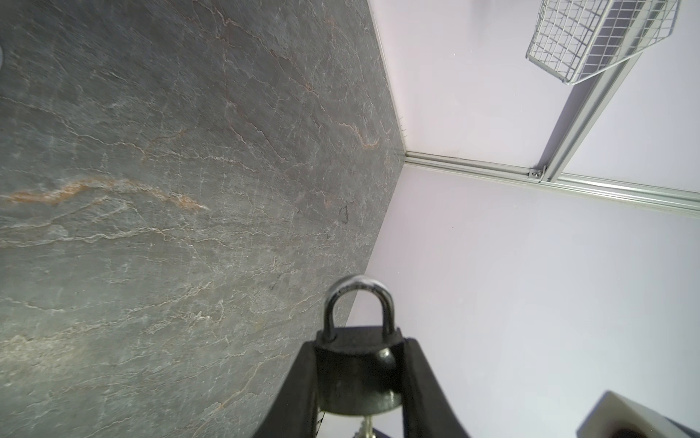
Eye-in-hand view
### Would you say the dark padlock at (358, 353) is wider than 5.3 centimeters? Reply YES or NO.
NO

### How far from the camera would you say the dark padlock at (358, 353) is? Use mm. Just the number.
80

